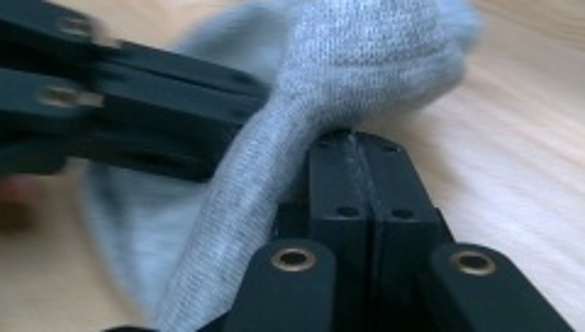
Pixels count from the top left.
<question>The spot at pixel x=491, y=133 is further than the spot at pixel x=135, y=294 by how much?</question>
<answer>21 millimetres</answer>
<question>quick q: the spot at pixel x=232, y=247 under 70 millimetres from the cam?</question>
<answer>no</answer>
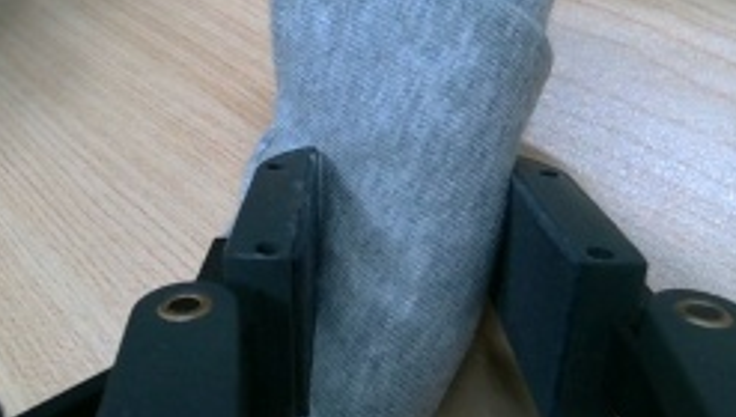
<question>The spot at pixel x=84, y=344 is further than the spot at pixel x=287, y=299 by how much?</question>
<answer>76 millimetres</answer>
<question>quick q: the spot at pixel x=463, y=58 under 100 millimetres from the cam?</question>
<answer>yes</answer>
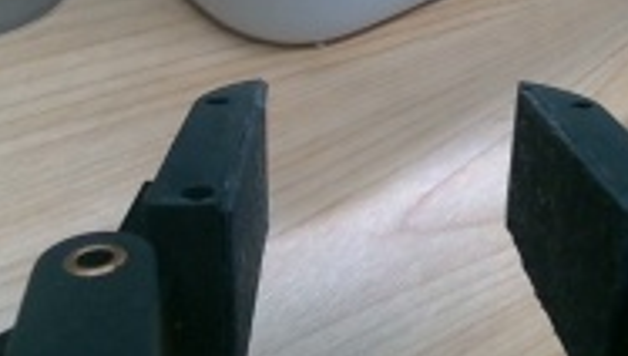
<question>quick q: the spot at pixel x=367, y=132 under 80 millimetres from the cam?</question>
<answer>no</answer>
